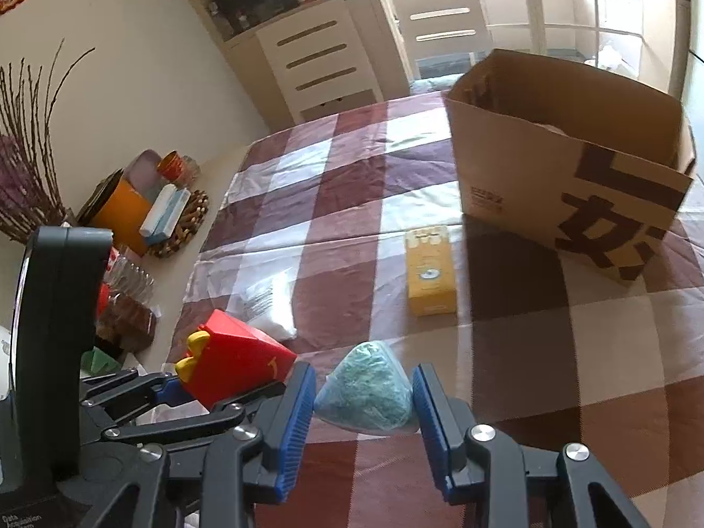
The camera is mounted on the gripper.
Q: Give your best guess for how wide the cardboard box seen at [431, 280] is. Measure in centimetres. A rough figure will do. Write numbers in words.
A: five centimetres
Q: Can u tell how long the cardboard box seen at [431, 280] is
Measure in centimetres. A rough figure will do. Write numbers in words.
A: nine centimetres
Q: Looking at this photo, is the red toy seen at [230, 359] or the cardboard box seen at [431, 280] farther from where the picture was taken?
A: the cardboard box
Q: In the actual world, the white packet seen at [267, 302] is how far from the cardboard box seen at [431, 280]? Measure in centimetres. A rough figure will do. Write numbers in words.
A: nineteen centimetres
